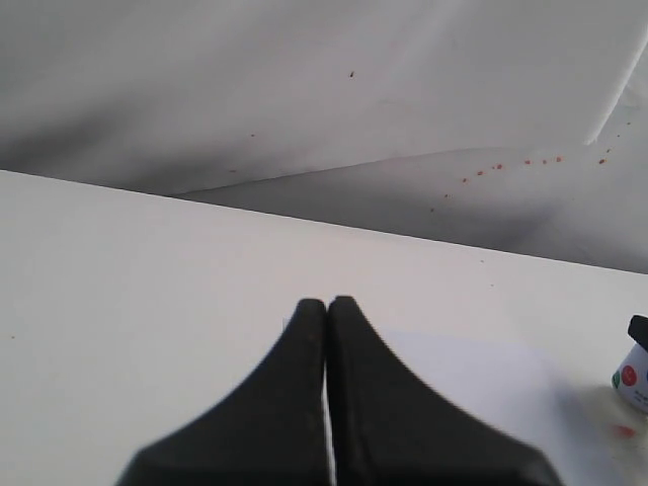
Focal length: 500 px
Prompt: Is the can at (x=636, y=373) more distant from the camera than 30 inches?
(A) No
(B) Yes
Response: (A)

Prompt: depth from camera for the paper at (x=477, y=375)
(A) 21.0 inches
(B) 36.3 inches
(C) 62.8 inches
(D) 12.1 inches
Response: (A)

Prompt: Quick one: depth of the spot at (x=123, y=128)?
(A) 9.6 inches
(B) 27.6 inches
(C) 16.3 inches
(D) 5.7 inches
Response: (B)

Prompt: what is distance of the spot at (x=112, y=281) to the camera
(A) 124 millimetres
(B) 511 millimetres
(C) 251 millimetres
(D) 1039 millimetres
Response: (B)

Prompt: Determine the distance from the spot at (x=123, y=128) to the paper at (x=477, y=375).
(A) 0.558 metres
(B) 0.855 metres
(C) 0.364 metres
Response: (A)

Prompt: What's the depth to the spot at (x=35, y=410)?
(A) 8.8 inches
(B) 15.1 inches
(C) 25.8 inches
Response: (B)

